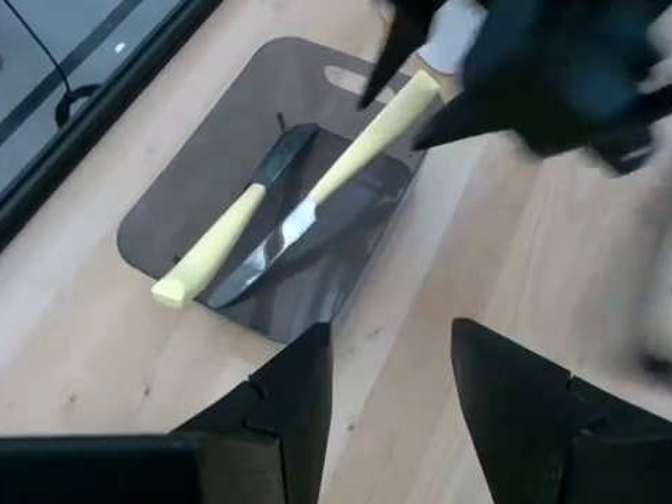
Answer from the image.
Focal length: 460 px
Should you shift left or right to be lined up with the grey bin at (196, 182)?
left
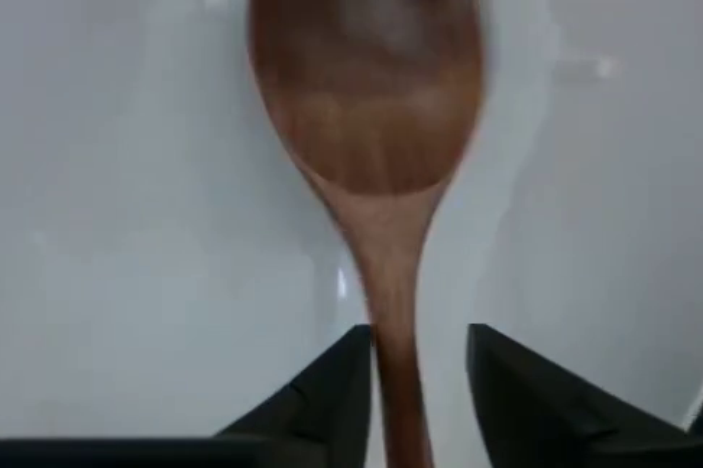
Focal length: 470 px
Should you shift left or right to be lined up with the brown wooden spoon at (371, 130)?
left
